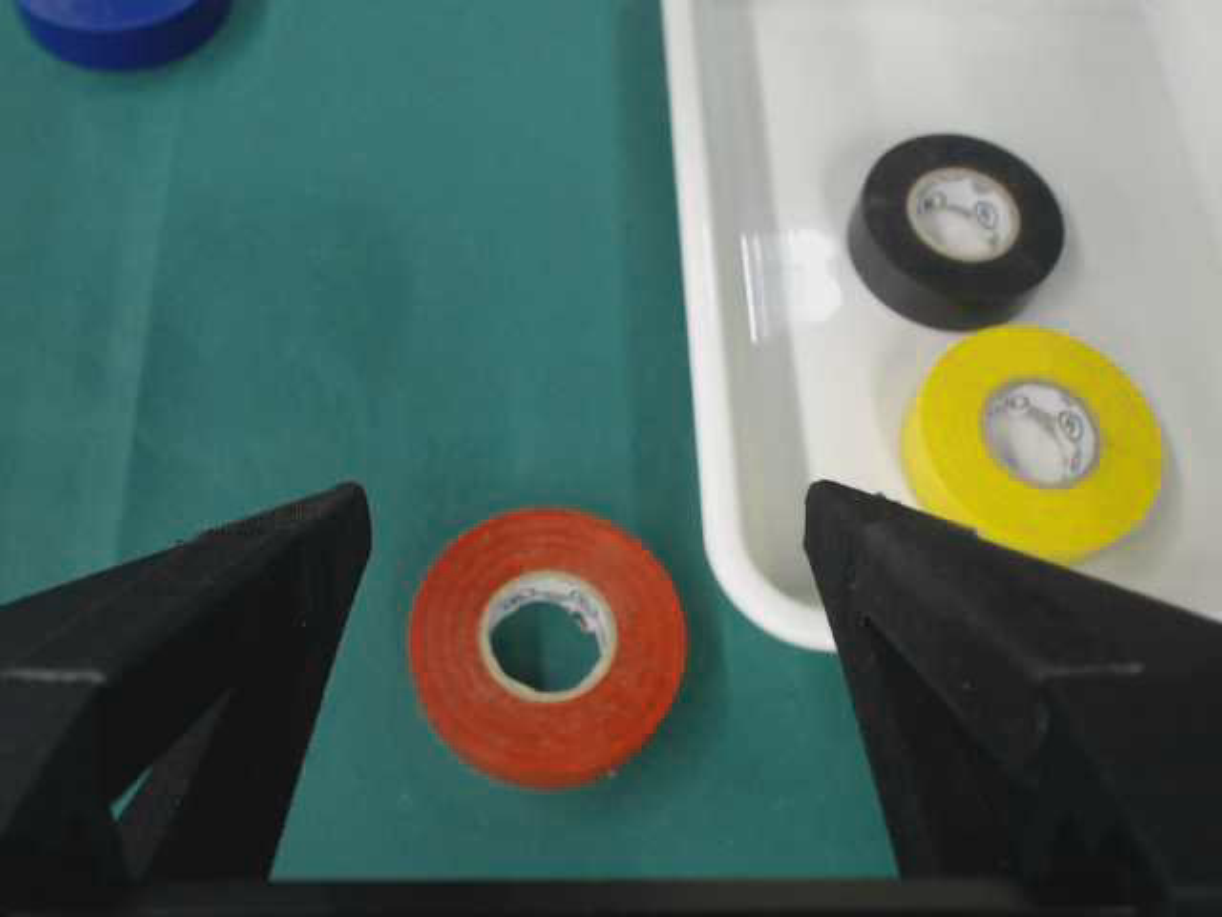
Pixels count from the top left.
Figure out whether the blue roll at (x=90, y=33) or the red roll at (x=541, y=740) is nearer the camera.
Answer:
the red roll
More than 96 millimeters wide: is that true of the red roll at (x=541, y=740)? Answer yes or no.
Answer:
no
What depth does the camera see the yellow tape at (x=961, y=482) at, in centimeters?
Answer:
approx. 36 centimeters
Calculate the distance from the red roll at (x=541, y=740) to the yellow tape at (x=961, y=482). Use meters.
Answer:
approx. 0.14 meters
